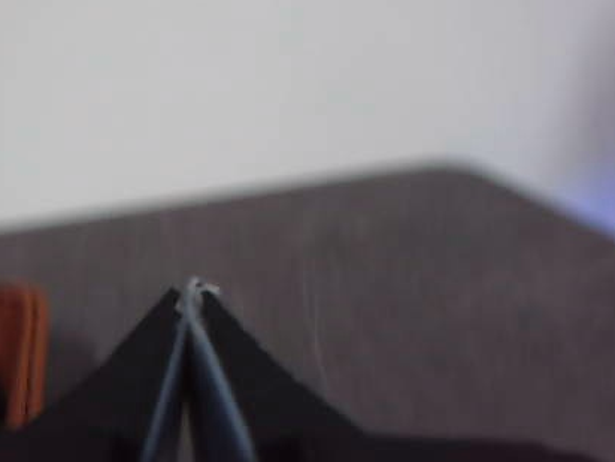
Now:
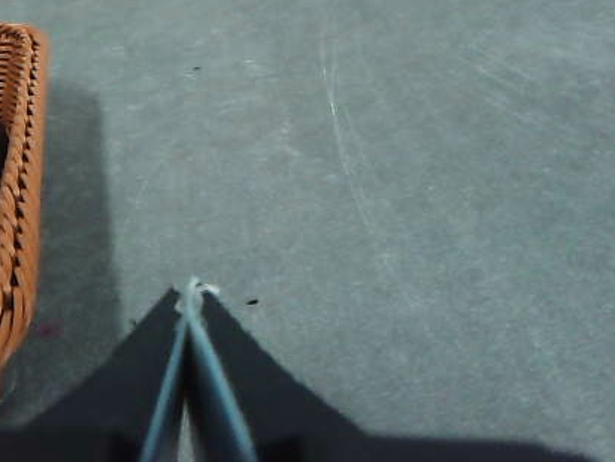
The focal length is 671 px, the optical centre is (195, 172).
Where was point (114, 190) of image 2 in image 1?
hidden
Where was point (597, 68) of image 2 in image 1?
[557, 308]
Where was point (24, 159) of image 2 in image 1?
hidden
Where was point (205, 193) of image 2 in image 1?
hidden
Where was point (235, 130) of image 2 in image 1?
hidden
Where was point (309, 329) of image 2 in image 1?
out of view
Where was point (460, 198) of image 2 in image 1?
hidden
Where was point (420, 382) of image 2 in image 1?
out of view
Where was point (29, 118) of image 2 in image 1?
[29, 393]
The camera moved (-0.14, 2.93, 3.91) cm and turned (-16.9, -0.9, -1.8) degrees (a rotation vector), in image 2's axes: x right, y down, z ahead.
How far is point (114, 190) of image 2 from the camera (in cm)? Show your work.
Match in image 1: hidden, so can't triangulate
Estimated depth ≈ 37.0 cm
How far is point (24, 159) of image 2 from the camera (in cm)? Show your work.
Match in image 1: hidden, so can't triangulate
Estimated depth ≈ 28.5 cm
